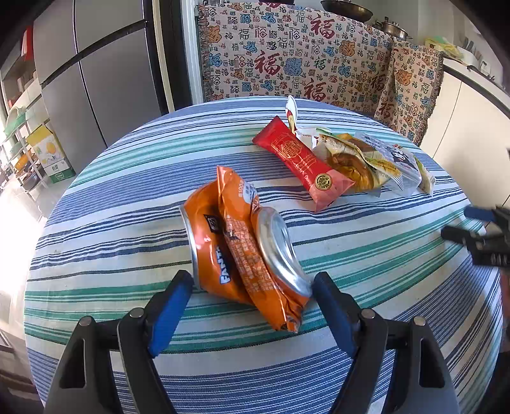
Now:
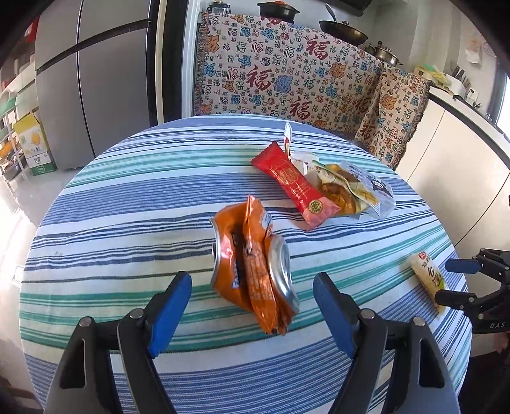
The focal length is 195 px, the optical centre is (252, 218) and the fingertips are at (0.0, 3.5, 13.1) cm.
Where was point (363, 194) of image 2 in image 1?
[381, 164]
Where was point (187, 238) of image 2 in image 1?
[173, 226]
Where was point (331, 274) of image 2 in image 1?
[345, 264]
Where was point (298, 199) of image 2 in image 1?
[302, 175]
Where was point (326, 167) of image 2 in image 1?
[335, 136]
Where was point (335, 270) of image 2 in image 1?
[351, 259]
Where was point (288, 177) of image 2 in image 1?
[290, 151]
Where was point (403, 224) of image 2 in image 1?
[431, 202]
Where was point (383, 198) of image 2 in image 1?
[407, 171]
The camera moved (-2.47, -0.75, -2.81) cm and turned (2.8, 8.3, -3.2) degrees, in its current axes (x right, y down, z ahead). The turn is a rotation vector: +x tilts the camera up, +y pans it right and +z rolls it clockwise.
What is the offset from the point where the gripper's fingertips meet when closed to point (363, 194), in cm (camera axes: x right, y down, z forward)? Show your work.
Same point in image 1: (381, 164)
Lens distortion: too large to triangulate
Depth by eye ≈ 17.3 cm
Right of the camera ≈ 11.2 cm
Down from the camera ≈ -2.4 cm
Offset = (right, down, depth) − fingertips = (11.2, -2.4, 17.3) − (0.0, 3.5, 13.1) = (11.2, -5.9, 4.2) cm
Between the fingers? no
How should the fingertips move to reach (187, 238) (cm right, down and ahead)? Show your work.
Same point in image 1: (173, 226)
Lens distortion: small
With the camera's turn undone = (173, 226) rotated by (-2.8, -8.3, 3.2) degrees = (137, 231)
Disparity in x = 137 − 187 = -50 px
Pixels from centre = 137 − 252 = -115 px
Depth = (focal length × move right − pixels from centre × move ahead) ÷ disparity = (195 × (-2.47) − (-115) × (-2.81)) ÷ (-50) = (-481.65 − 323.15) ÷ (-50) = -804.8 ÷ (-50) = 16.1 cm
Right of the camera ≈ -5.6 cm
Down from the camera ≈ 1.7 cm
Offset = (right, down, depth) − fingertips = (-5.6, 1.7, 16.1) − (0.0, 3.5, 13.1) = (-5.6, -1.8, 3.0) cm
Between the fingers? no
